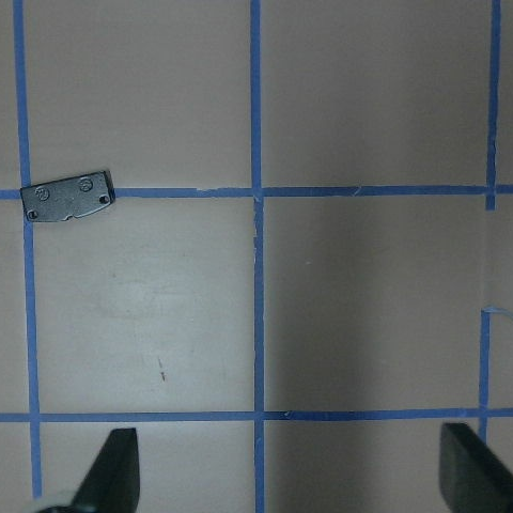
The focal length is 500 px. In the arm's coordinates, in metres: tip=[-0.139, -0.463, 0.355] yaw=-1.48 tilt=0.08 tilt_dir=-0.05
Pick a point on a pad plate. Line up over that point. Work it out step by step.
Pad plate: pixel (68, 200)
Spot straight below the gripper: (258, 301)
Error right in the image ≈ -0.192 m
Error up in the image ≈ 0.109 m
Image right, in the arm's axes = (cos(yaw), sin(yaw)) = (cos(-1.48), sin(-1.48)) = (0.091, -0.996)
Image up, in the arm's axes = (-sin(yaw), cos(yaw)) = (0.996, 0.091)
Move = error right × image right + error up × image up = -0.192 × (0.091, -0.996) + 0.109 × (0.996, 0.091) = (0.091, 0.201) m
New position = tip + move = (-0.139, -0.463) + (0.091, 0.201) = (-0.048, -0.262) m
Distance to move = √(0.091² + 0.201²) = 0.221 m
Lined up to begin with (within 0.02 m)? 0.221 ≥ 0.02, so no
